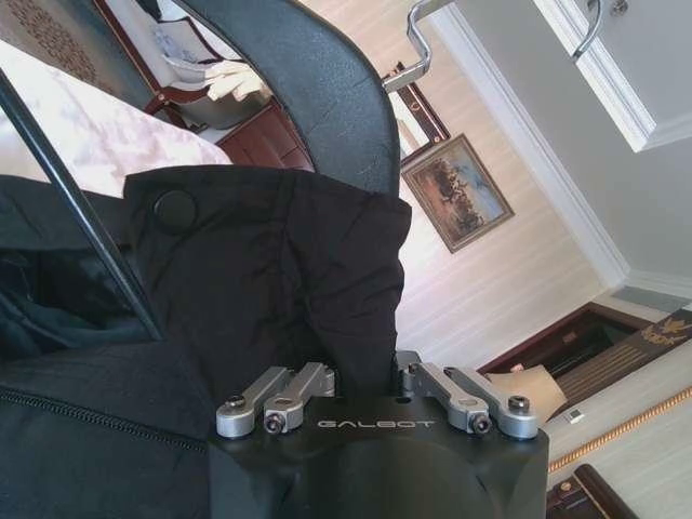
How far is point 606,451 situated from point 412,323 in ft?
6.160

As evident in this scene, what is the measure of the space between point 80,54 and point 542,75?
3.090 m

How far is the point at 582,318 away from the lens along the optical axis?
11.261 ft

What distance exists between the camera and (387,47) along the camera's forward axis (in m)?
3.573

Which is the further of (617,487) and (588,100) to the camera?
(588,100)

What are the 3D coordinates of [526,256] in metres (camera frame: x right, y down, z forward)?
(1.568, -0.049, 3.580)

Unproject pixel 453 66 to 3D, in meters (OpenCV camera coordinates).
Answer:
(0.943, -1.647, 3.530)

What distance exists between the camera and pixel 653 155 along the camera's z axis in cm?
239.3

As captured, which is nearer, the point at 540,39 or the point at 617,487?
the point at 617,487

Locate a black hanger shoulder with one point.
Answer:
(315,76)

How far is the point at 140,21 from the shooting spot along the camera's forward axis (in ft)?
10.263

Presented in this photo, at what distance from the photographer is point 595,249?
351.4cm

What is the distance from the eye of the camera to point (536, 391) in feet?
7.331

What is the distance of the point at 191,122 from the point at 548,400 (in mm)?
3396

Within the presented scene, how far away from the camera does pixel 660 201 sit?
8.522 ft

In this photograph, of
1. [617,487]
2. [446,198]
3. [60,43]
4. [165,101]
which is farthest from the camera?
[446,198]

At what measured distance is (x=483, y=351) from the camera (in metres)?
3.669

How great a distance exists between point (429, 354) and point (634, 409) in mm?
1735
